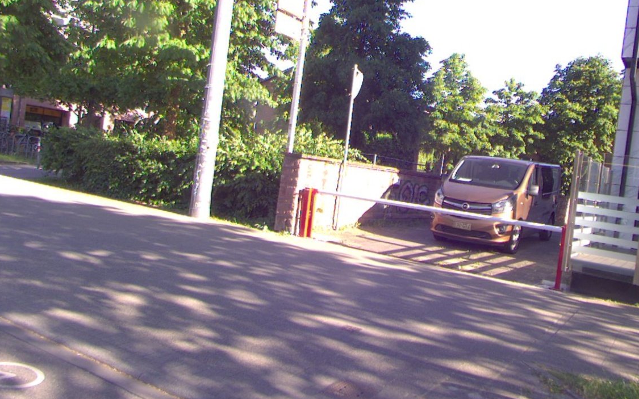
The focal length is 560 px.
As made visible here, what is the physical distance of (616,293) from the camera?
26.1 feet

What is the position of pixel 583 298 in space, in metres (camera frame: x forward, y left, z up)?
(7.93, -3.91, -1.42)

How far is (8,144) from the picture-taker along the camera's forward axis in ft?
79.7

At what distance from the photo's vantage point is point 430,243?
11.9 metres

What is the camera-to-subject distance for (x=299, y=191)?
11.4 m

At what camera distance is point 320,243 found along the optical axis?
10.8 metres

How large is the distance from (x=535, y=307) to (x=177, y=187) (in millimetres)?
9143

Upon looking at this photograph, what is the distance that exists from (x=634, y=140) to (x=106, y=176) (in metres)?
12.9

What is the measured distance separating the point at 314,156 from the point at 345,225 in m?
1.86

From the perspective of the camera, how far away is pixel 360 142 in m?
26.2

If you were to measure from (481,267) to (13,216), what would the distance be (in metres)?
8.08

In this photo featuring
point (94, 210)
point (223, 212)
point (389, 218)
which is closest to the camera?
point (94, 210)

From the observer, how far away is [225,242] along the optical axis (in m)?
9.80

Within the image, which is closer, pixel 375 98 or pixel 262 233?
pixel 262 233

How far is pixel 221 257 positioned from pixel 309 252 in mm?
1697

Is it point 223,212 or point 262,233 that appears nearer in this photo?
point 262,233

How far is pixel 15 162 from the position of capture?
21.5 m

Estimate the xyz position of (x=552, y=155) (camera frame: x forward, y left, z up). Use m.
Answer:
(37.00, -16.07, 2.93)

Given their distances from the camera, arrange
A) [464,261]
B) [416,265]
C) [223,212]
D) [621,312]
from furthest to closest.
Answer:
[223,212] → [464,261] → [416,265] → [621,312]

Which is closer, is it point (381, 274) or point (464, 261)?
point (381, 274)

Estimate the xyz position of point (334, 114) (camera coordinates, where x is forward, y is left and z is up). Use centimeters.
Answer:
(2359, -69, 345)

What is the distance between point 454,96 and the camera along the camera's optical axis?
3394 centimetres

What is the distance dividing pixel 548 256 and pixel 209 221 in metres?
7.23
